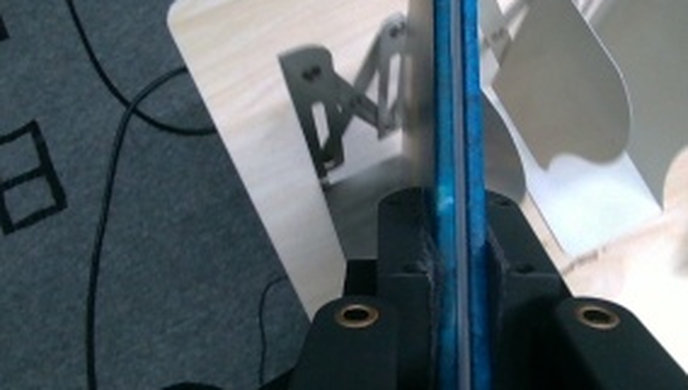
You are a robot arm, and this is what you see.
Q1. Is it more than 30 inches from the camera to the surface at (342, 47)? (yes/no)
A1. no

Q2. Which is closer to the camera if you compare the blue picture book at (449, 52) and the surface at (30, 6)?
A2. the blue picture book at (449, 52)

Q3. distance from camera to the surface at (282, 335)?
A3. 38.5 inches

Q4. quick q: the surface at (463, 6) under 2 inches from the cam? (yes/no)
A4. no

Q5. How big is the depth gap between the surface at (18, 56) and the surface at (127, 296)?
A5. 6.1 inches

